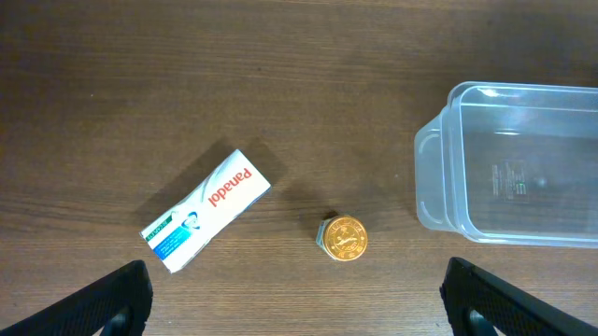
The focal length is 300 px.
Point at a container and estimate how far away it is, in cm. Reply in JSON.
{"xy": [507, 144], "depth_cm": 35.0}
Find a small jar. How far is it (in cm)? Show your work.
Pixel: (341, 239)
Opposite edges: (342, 216), (342, 260)
Apparent size = 260 − 216 = 44 px
Actual size ≈ 3.9 cm
Distance = focal length × actual size ÷ apparent size = 300 × 3.9 ÷ 44 = 26.6 cm
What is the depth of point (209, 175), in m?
0.30
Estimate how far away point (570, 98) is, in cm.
26.9
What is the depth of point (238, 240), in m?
0.31
